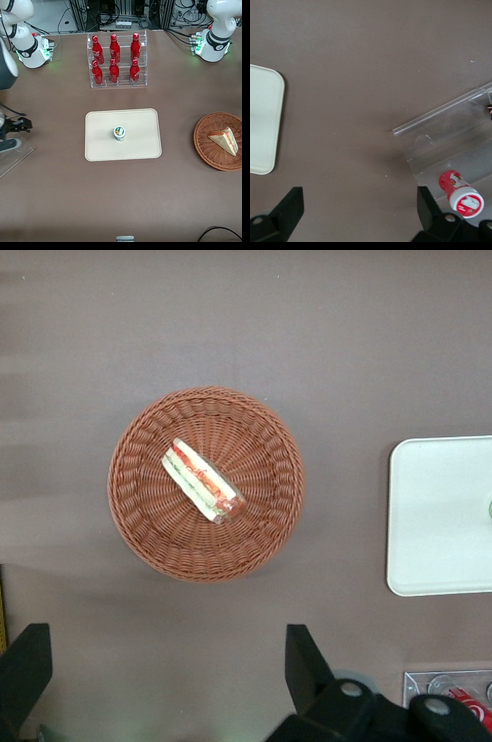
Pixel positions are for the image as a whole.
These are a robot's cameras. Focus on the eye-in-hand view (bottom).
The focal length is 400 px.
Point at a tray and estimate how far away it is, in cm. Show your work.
Location: (445, 518)
Edge pixels: (456, 437), (456, 593)
Apparent size = 593 - 437 = 156 px
Real size ≈ 25.5 cm
Distance from the camera = focal length * real size / apparent size = 400 * 25.5 / 156 = 65.4 cm
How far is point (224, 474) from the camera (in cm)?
60.9
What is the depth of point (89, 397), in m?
0.601
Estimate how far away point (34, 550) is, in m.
0.637
